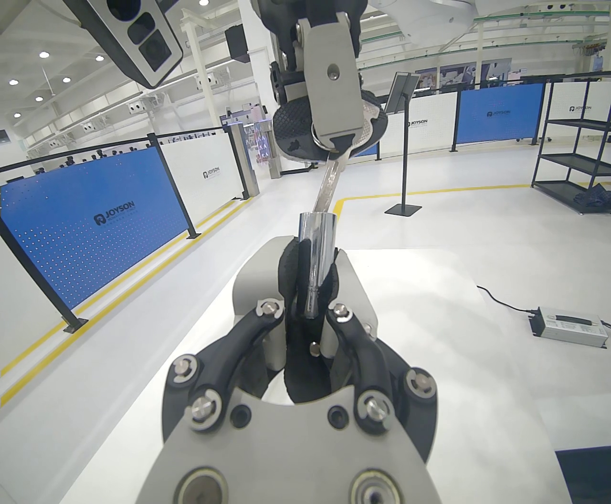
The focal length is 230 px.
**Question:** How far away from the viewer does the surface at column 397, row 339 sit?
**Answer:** approximately 0.40 m

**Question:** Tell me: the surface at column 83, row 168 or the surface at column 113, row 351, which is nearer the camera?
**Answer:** the surface at column 113, row 351

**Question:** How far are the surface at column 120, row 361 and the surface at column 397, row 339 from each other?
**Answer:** approximately 1.56 m

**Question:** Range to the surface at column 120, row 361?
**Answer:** approximately 1.28 m

